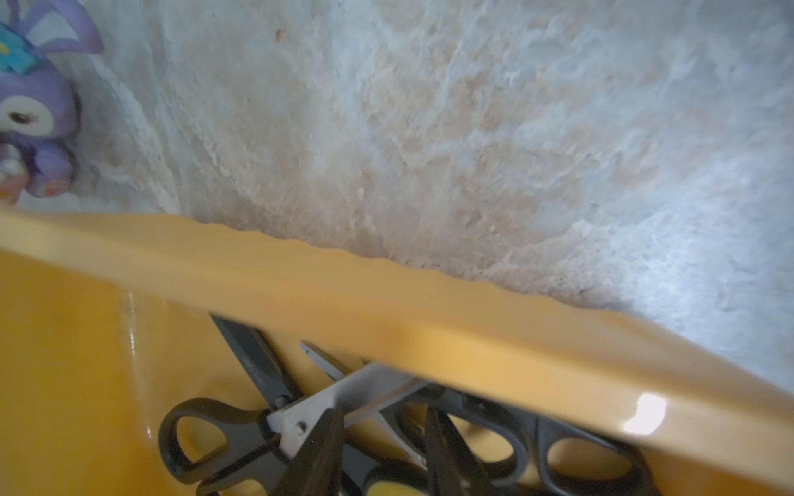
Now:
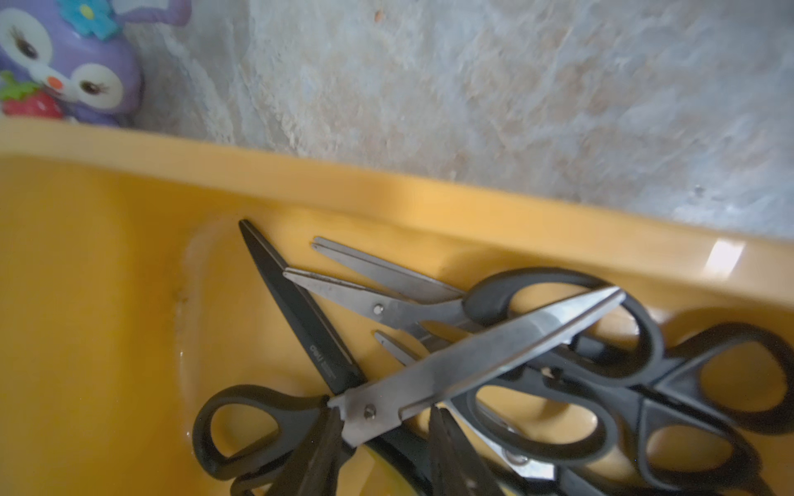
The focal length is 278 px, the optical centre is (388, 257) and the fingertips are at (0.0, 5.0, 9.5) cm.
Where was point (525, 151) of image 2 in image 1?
[425, 168]
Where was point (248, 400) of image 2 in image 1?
[200, 413]
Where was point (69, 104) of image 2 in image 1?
[7, 133]
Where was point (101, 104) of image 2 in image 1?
[34, 132]
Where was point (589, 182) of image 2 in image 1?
[488, 198]
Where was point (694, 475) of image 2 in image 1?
[593, 484]
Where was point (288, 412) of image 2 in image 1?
[232, 426]
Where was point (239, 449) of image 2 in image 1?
[202, 456]
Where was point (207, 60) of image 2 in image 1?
[132, 83]
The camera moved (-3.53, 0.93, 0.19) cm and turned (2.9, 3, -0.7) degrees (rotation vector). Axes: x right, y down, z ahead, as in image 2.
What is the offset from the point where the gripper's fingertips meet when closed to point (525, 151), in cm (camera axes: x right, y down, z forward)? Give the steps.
In image 1: (425, 168)
Lens distortion: small
With the camera's turn undone = (425, 168) rotated by (-2.9, -3, 0.7) degrees = (411, 184)
Disparity in x = 411 - 525 = -114 px
Pixels from centre = 411 - 388 = 23 px
Depth = (focal length * move right - pixels from centre * move ahead) / disparity = (278 * (-3.53) - 23 * 0.19) / (-114) = (-981.34 - 4.37) / (-114) = -985.71 / (-114) = 8.6 cm
Right of the camera: about 4.3 cm
Down from the camera: about -3.1 cm
From the fingertips = (right, down, depth) - fingertips = (4.3, -3.1, 8.6) - (0.0, 5.0, 9.5) = (4.3, -8.1, -0.9) cm
Would the fingertips close on that exact spot? no
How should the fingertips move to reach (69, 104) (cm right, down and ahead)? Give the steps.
In image 1: (7, 133)
Lens distortion: small
With the camera's turn undone = (7, 133) rotated by (-2.9, -3, 0.7) degrees = (-27, 136)
Disparity in x = -27 - 69 = -96 px
Pixels from centre = -27 - 388 = -415 px
Depth = (focal length * move right - pixels from centre * move ahead) / disparity = (278 * (-3.53) - (-415) * 0.19) / (-96) = (-981.34 - (-78.85)) / (-96) = -902.49 / (-96) = 9.4 cm
Right of the camera: about -10.8 cm
Down from the camera: about -4.9 cm
From the fingertips = (right, down, depth) - fingertips = (-10.8, -4.9, 9.4) - (0.0, 5.0, 9.5) = (-10.8, -9.9, -0.1) cm
Would the fingertips close on that exact spot? no
